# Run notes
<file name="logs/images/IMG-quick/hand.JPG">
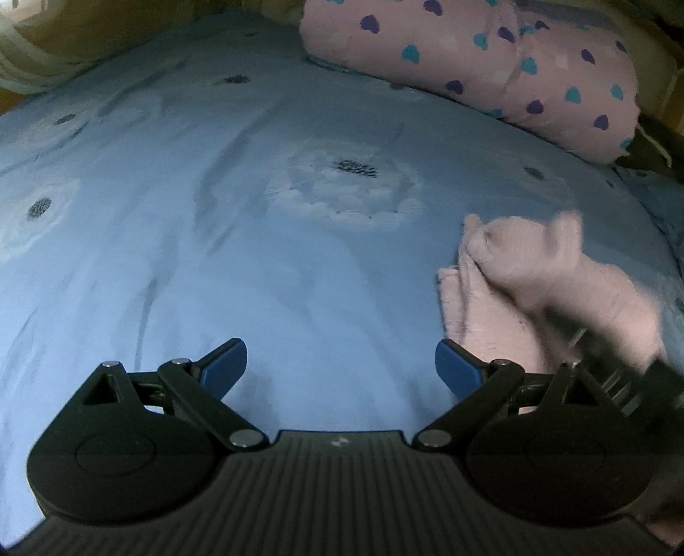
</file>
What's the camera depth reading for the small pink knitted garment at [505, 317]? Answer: Seen from the camera, the small pink knitted garment at [505, 317] lies at a depth of 19.5 cm.
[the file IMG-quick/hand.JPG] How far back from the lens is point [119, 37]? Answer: By my estimate, point [119, 37] is 54.9 cm from the camera.
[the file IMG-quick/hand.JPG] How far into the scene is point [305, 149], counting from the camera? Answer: The image puts point [305, 149] at a depth of 36.8 cm.
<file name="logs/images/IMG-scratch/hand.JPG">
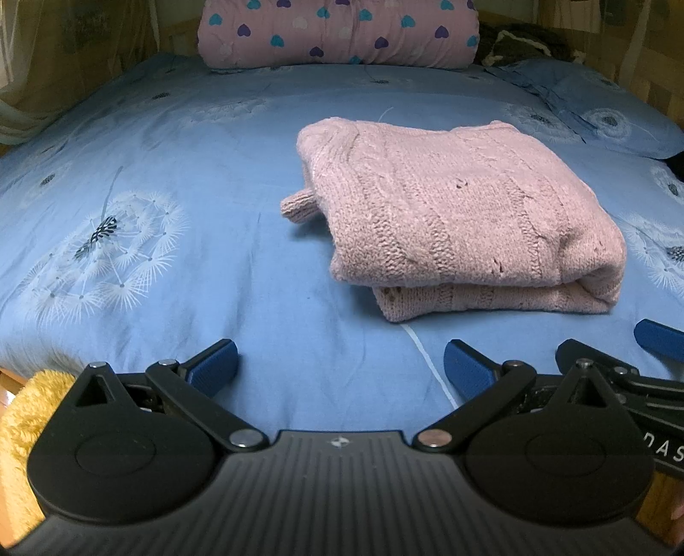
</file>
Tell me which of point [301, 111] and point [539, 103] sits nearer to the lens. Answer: Between point [539, 103] and point [301, 111], the nearer to the camera turns out to be point [301, 111].
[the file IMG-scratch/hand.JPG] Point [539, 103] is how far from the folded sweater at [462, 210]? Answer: The folded sweater at [462, 210] and point [539, 103] are 75.0 cm apart.
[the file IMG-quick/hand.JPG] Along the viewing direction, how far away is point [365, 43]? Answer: In camera coordinates, point [365, 43] has a depth of 56.5 cm.
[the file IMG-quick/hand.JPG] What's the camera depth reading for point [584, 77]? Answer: Point [584, 77] appears at a camera distance of 46.0 cm.
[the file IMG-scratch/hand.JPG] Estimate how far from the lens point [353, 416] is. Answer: The camera sees point [353, 416] at a depth of 13.4 cm.
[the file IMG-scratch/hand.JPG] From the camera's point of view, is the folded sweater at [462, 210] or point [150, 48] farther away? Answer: Out of point [150, 48] and the folded sweater at [462, 210], the one further from the camera is point [150, 48].
